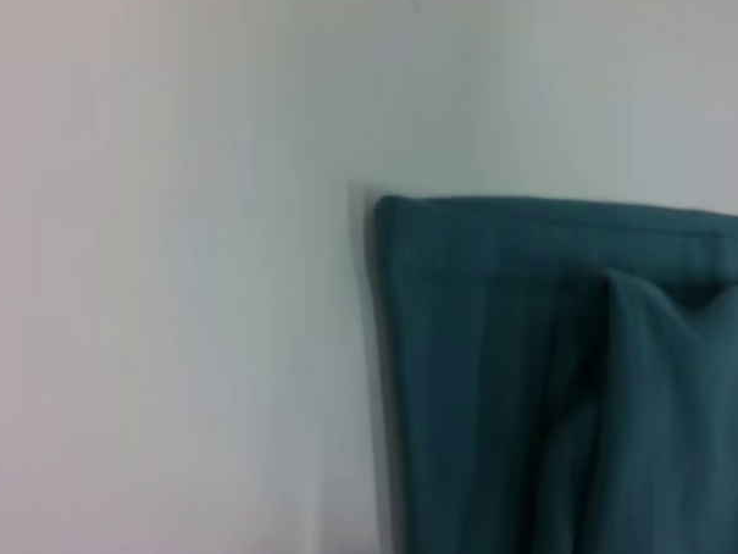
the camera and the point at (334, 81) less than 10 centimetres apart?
no
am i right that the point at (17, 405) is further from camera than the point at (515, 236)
no
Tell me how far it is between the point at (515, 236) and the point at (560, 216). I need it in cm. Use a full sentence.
The direct distance between the point at (515, 236) and the point at (560, 216) works out to 2.6 centimetres.
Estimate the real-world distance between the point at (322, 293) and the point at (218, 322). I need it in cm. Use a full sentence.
The straight-line distance between the point at (322, 293) and the point at (218, 322) is 3.1 centimetres.
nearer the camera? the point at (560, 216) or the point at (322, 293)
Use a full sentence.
Out of the point at (560, 216) and the point at (322, 293), closest to the camera is the point at (322, 293).
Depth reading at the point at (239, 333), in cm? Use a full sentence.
Relative to the camera, the point at (239, 333) sits at a depth of 18.0 centimetres.
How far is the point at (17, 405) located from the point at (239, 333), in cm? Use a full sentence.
A string stretched from the point at (17, 405) to the point at (239, 333) would measure 5.1 centimetres.
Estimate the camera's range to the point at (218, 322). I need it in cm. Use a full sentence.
From where the picture was taken, the point at (218, 322) is about 17.7 centimetres away.
